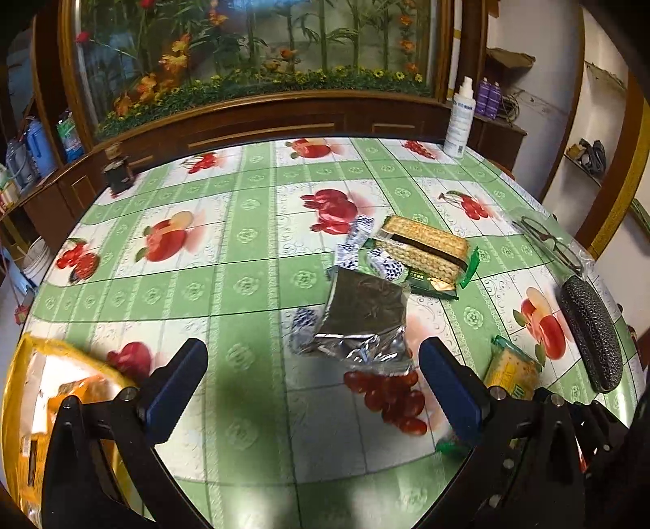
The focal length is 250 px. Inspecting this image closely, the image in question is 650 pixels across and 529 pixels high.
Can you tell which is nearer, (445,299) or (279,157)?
(445,299)

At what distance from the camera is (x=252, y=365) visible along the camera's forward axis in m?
0.170

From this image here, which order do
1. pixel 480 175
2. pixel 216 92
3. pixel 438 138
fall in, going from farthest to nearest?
1. pixel 438 138
2. pixel 216 92
3. pixel 480 175

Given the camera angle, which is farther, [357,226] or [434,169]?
[434,169]

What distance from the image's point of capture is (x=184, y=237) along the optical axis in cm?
26.5

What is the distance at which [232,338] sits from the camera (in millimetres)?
184

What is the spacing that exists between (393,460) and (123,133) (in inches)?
54.74

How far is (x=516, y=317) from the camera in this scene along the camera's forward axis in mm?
183

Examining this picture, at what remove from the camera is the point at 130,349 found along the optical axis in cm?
17.2

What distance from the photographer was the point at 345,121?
1.004 meters

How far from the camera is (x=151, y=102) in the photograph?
76.7cm

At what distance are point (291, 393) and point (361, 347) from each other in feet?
0.192

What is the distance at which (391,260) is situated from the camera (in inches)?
8.48

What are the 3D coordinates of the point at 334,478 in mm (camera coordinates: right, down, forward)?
(14, 133, 116)

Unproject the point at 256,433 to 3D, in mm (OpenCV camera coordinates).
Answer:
(-37, 110, 137)

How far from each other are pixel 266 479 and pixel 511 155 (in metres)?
1.712

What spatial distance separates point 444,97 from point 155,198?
1345 mm

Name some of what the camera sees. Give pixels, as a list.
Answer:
- yellow-rimmed tray (24, 366)
